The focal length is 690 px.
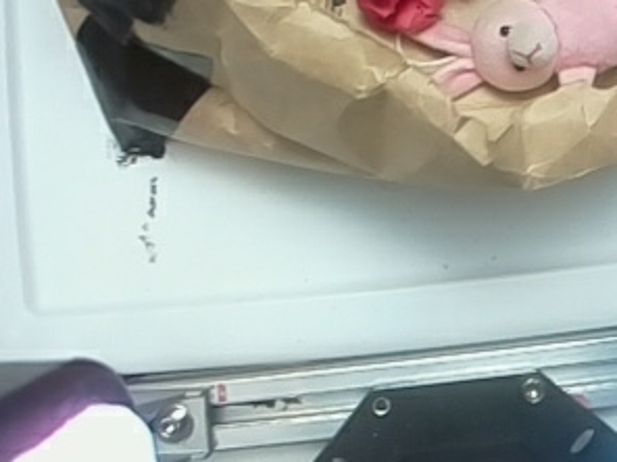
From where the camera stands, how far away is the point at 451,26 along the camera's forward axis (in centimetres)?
27.1

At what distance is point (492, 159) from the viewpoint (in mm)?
192

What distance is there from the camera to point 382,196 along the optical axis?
0.29 meters

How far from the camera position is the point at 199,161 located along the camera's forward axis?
30.3 cm

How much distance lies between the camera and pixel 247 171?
0.985 feet

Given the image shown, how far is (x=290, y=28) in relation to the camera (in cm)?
18.9
